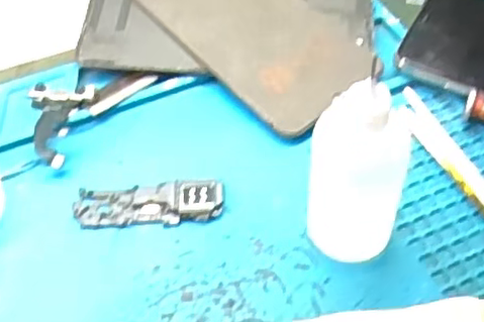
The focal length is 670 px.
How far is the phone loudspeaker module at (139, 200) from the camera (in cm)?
29.0
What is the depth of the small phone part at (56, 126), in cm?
31.9
